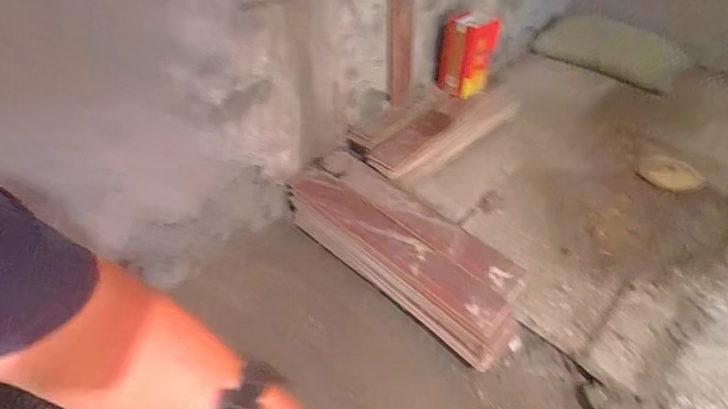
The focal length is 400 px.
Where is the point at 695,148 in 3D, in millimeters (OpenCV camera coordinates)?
(1268, -214, 1526)

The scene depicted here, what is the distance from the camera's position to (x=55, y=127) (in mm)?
1004

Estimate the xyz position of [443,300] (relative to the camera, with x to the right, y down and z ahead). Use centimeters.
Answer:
(21.1, 25.6, 106.0)

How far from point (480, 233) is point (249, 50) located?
0.901 m

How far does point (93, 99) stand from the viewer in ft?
3.356

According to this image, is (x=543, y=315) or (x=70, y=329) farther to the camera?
(x=543, y=315)

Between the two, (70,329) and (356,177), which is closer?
(70,329)

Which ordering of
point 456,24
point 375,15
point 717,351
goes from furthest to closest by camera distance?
1. point 456,24
2. point 375,15
3. point 717,351

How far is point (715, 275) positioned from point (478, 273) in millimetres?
685

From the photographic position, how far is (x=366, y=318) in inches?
47.08

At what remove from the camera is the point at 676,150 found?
1544mm

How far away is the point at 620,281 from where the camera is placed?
1.193 meters

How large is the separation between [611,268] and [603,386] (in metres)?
0.370

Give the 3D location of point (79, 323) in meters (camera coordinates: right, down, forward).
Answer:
(-0.194, 0.081, 0.272)

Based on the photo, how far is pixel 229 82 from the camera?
105.9 cm

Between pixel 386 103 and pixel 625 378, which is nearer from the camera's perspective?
pixel 625 378

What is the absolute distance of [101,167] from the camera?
1038 millimetres

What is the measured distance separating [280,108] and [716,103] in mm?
1708

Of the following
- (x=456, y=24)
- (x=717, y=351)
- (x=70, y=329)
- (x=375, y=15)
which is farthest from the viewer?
(x=456, y=24)

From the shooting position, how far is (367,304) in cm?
124.5

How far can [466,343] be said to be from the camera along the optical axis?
1028 millimetres

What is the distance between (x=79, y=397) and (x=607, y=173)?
168.7 centimetres

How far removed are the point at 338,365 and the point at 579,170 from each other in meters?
1.145
